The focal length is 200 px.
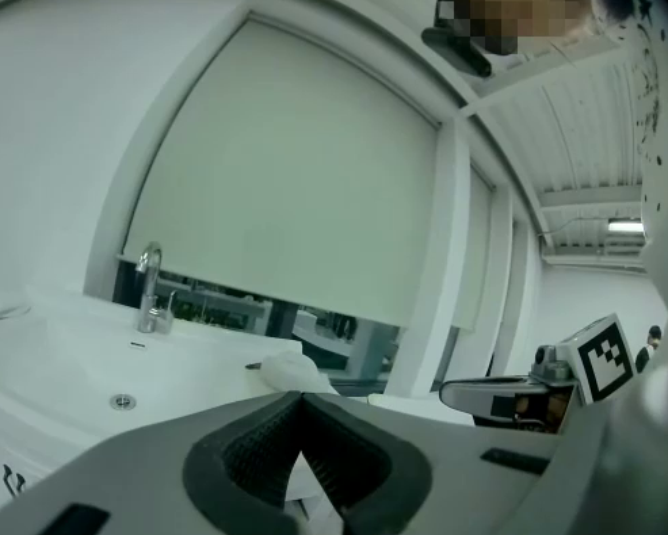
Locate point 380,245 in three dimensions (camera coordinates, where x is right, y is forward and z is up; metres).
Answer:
(0.251, 1.127, 0.119)

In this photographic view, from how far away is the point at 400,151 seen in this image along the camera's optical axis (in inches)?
48.50

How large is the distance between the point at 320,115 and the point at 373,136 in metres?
0.34

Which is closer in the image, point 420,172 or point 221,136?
point 221,136

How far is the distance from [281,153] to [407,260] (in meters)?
0.90

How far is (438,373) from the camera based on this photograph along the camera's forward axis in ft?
5.92

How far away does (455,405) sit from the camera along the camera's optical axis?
0.17m

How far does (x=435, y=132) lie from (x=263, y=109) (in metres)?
1.33

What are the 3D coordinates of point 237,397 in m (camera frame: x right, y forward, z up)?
(-0.196, 0.347, -0.275)

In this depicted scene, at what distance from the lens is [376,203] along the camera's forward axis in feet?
3.66

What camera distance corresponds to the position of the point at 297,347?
26.79 inches

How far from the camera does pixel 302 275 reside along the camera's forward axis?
907 mm

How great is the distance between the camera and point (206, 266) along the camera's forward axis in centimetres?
70.5

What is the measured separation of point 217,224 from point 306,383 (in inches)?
26.66

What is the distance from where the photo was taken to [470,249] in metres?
1.67

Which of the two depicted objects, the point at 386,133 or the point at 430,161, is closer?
the point at 386,133

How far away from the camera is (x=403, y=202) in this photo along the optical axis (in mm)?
1225

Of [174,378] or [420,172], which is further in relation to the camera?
[420,172]

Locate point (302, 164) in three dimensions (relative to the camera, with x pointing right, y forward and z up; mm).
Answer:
(-132, 911, 484)

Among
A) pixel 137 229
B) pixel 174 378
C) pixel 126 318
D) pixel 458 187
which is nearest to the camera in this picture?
pixel 174 378

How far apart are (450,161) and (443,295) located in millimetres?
946

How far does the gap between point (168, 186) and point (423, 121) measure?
5.632 feet

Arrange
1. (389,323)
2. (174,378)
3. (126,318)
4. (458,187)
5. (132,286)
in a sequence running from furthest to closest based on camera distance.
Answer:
1. (458,187)
2. (389,323)
3. (132,286)
4. (126,318)
5. (174,378)
